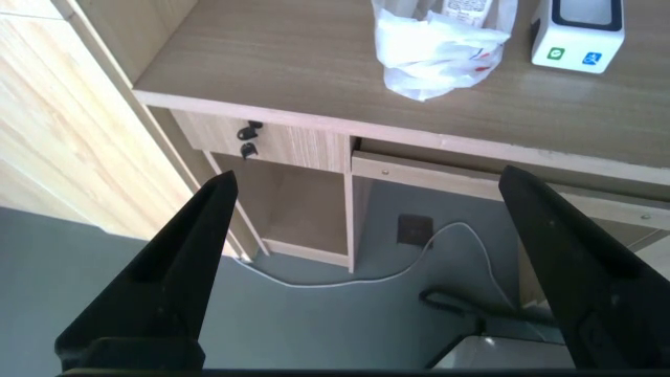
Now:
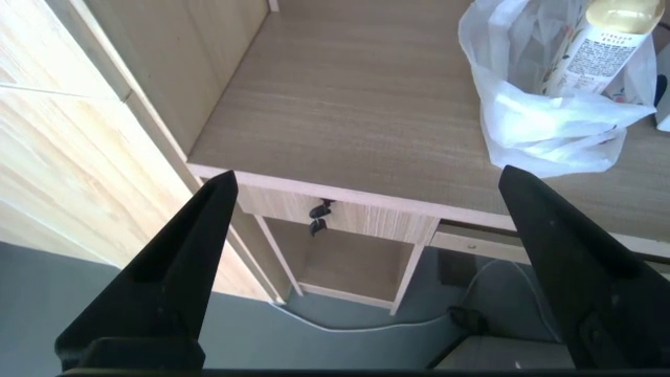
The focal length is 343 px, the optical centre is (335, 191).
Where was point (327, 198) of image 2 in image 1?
[252, 120]
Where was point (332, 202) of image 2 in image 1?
[259, 127]
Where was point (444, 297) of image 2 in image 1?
[400, 255]
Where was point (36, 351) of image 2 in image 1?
[17, 303]
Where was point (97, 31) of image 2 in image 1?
out of view
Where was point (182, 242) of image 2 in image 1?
on the gripper
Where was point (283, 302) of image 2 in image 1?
[250, 260]
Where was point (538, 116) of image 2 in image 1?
[411, 38]
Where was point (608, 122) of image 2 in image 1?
[473, 45]
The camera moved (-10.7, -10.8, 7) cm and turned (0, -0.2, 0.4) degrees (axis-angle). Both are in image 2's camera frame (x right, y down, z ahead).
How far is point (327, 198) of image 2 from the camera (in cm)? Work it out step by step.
In image 1: (252, 120)
Lens distortion: small
Corrected for the turn = (252, 120) rotated by (0, 0.2, -0.4) degrees = (253, 121)
Parallax in y = 121 - 198 = -77 px
Pixels from centre = 121 - 191 = -70 px
Depth = (focal length * move down - pixels from centre * move ahead) / parallax = (343 * (-10.8) - (-70) * 7) / (-77) = (-3704.4 - (-490)) / (-77) = -3214.4 / (-77) = 41.7 cm
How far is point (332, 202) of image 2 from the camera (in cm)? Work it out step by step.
In image 1: (259, 127)
Lens distortion: small
Corrected for the turn = (259, 127) rotated by (0, 0.2, -0.4) degrees = (260, 128)
Parallax in y = 128 - 202 = -74 px
Pixels from centre = 128 - 191 = -63 px
Depth = (focal length * move down - pixels from centre * move ahead) / parallax = (343 * (-10.8) - (-63) * 7) / (-74) = (-3704.4 - (-441)) / (-74) = -3263.4 / (-74) = 44.1 cm
